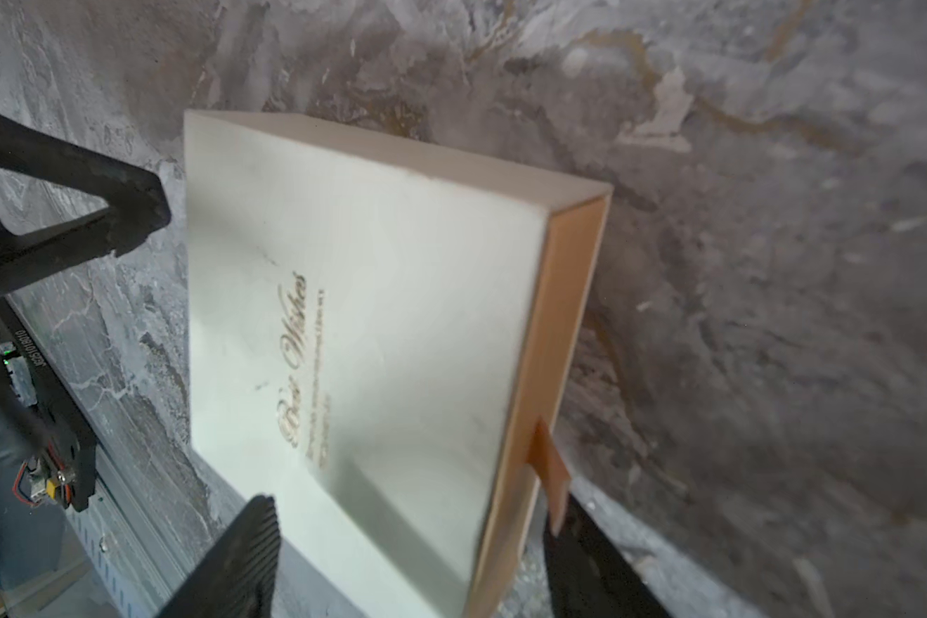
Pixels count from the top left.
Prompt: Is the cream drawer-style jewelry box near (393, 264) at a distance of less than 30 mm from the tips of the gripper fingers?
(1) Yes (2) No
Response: (2)

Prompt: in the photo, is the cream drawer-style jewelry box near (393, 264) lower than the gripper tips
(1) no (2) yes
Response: (1)

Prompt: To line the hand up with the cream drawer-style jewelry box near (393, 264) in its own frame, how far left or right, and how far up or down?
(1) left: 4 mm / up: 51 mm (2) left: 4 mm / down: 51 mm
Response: (1)

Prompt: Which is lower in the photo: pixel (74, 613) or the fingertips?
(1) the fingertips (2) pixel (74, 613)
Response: (2)

